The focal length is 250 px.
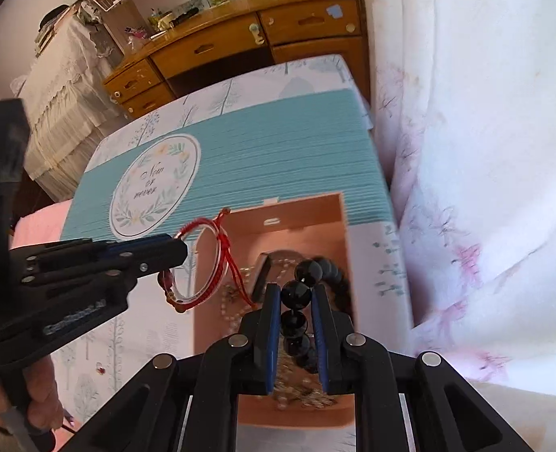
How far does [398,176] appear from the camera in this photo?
56.9 cm

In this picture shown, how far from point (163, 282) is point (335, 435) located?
0.618 feet

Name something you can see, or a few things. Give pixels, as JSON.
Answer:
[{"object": "black bead bracelet", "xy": [297, 293]}]

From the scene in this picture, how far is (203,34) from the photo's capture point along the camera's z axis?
2.292ft

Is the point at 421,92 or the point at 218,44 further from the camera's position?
the point at 218,44

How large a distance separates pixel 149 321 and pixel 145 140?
37.1cm

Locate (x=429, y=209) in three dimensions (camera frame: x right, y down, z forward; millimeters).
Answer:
(246, -28, 347)

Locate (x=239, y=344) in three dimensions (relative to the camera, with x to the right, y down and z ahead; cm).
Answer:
(-1.3, 3.8, 7.4)

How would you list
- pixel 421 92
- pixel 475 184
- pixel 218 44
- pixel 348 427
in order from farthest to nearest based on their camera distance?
pixel 218 44
pixel 421 92
pixel 475 184
pixel 348 427

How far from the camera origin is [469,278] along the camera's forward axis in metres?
0.311

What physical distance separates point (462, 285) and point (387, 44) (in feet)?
1.749

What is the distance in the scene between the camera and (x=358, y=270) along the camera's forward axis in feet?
0.694

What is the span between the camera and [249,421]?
13.9 cm

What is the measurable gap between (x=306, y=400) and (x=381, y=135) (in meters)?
0.704

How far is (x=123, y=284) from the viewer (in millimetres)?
86

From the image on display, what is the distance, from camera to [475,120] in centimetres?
16.8

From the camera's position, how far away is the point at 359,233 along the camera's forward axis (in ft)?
0.744

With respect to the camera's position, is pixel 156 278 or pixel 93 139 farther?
pixel 93 139
